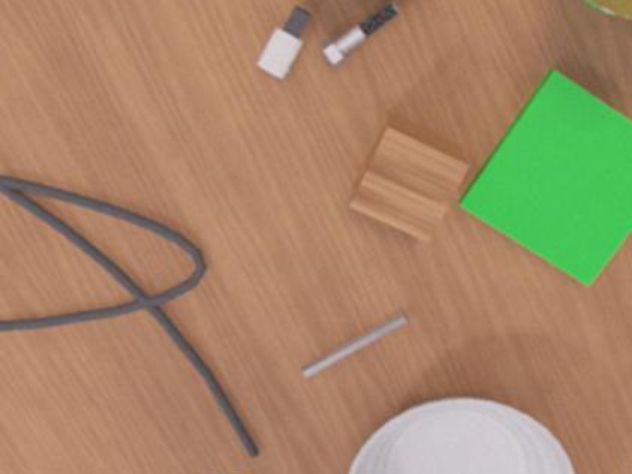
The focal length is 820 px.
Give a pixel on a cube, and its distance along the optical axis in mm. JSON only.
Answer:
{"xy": [408, 176], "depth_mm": 349}

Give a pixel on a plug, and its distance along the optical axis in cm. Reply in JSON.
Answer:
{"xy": [285, 44], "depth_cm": 36.3}

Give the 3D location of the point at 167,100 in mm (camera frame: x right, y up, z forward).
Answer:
(-69, 64, 386)

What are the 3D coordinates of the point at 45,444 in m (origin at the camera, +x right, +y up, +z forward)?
(-0.141, -0.109, 0.454)

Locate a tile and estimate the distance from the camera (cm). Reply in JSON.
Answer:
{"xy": [571, 178], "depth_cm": 37.4}

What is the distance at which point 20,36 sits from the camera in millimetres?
382

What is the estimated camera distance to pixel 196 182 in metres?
0.40

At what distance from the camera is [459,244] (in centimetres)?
39.9

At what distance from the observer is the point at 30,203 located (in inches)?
15.88

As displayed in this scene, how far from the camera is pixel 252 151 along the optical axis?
0.39 metres

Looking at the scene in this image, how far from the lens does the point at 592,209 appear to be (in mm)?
379

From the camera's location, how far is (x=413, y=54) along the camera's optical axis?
14.56 inches

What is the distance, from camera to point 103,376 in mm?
438

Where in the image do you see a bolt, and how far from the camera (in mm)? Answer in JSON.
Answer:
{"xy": [357, 35], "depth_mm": 359}
